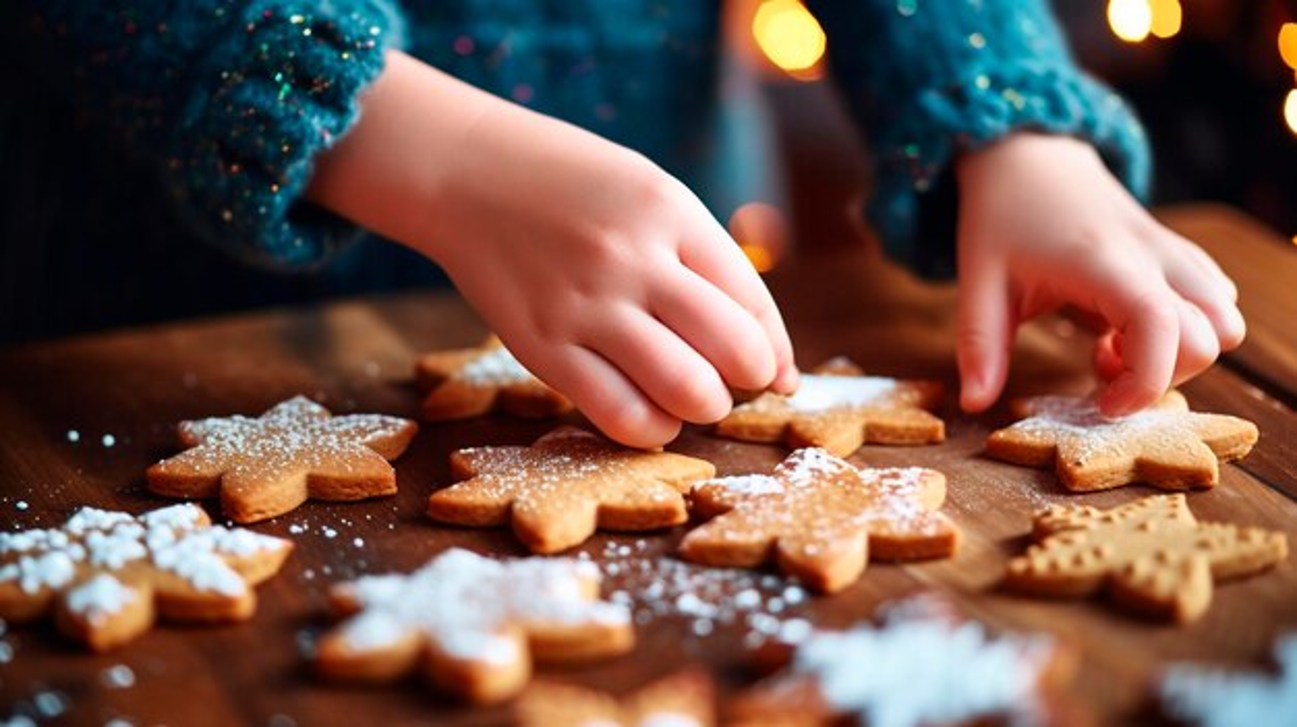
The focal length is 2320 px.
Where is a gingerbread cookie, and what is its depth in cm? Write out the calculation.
Pixel: (473, 624)
Edge pixels: (324, 636), (626, 612)
Size in pixels = √((626 − 324)² + (636 − 612)²) = 303 px
Real size ≈ 6.8 cm
Distance from the camera = focal length × real size ÷ size in pixels = 2320 × 6.8 ÷ 303 = 52.1 cm
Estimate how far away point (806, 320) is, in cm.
72.6
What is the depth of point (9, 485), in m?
0.610
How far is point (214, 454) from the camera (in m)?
0.608
